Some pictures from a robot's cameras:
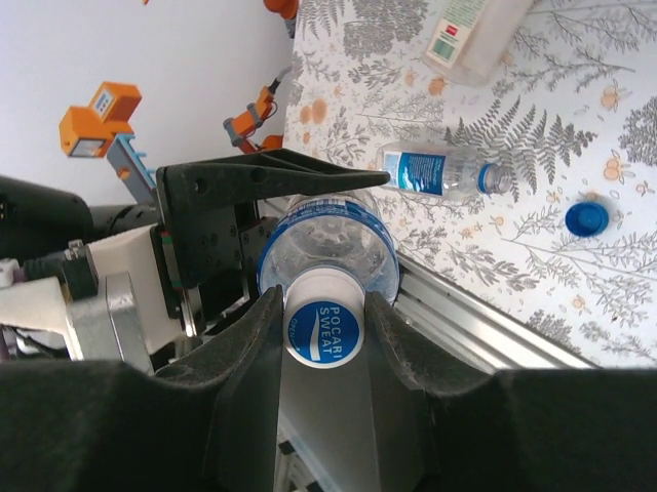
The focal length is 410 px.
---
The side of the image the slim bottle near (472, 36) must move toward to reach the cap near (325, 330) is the left.
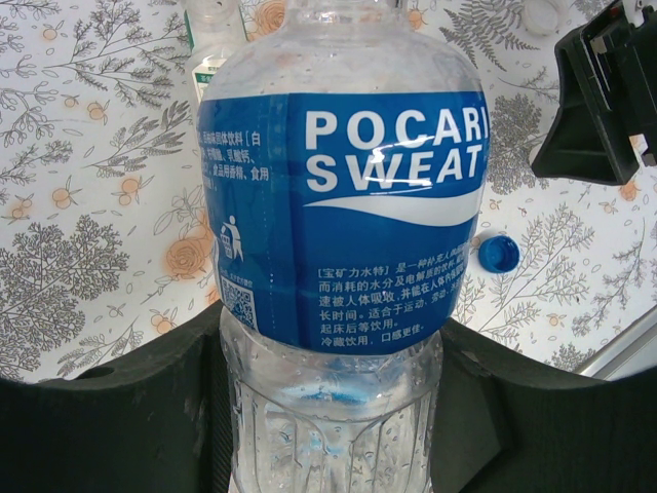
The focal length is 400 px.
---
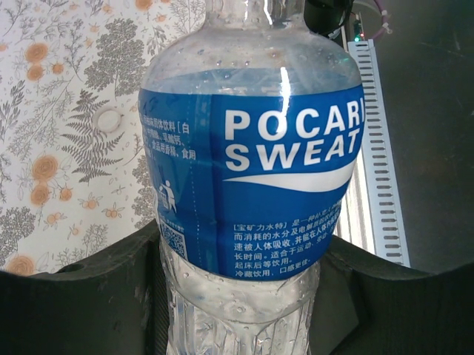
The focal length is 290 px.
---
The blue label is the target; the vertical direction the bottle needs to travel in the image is down.
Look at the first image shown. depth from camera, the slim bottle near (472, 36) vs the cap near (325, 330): farther
